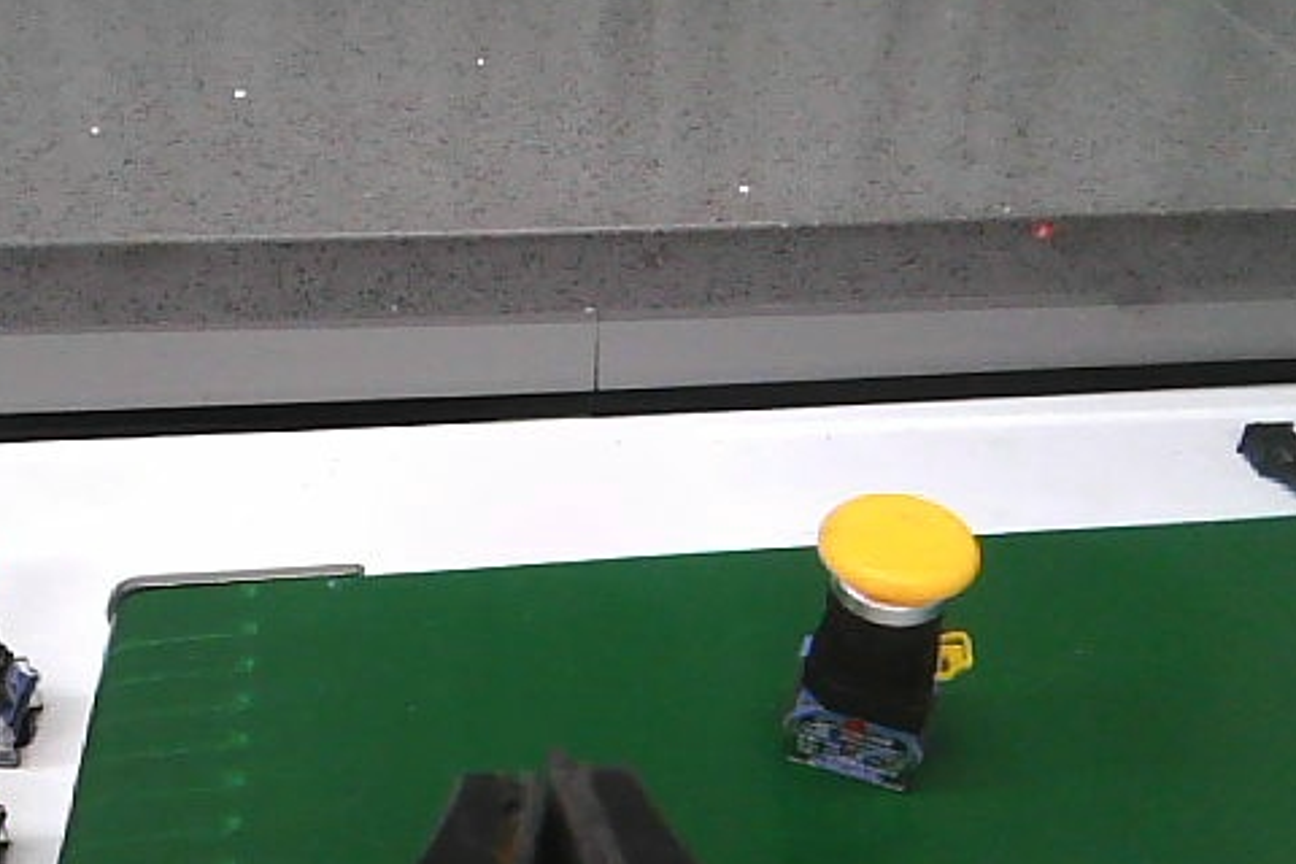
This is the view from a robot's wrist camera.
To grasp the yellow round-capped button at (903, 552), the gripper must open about 38 mm.
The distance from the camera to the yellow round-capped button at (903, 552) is 321 mm.
